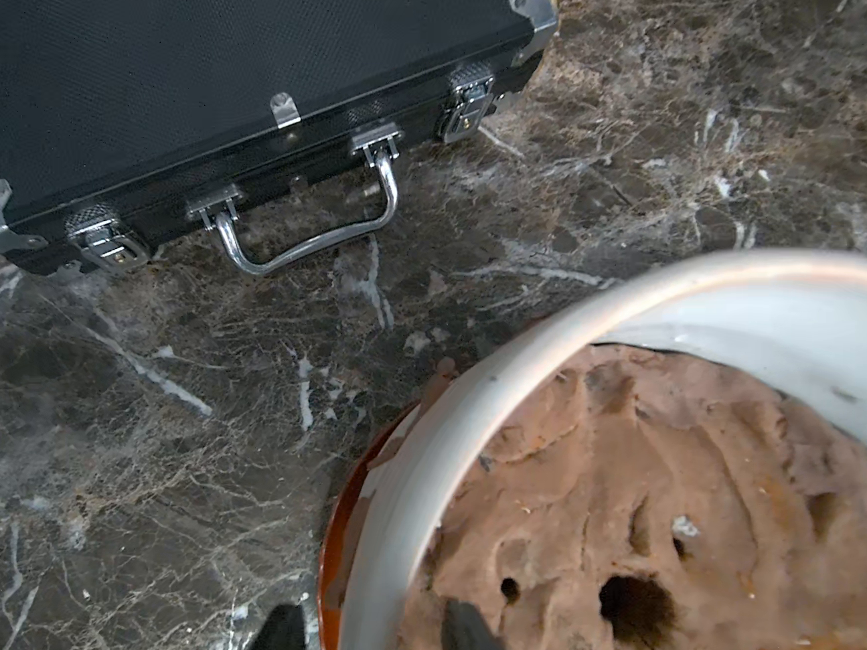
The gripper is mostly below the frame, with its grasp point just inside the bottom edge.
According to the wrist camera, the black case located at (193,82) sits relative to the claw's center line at 4.1 inches up.
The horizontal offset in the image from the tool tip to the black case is 3.3 inches to the left.
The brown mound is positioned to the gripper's right.
